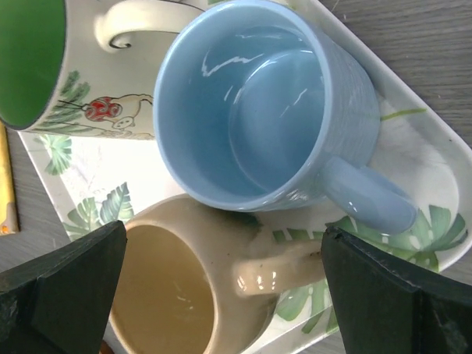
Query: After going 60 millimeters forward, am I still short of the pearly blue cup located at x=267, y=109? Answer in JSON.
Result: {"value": true}
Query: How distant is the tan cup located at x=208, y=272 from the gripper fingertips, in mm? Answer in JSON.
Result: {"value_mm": 20}
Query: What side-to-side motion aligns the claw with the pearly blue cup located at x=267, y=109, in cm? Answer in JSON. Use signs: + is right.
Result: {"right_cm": 2.9}
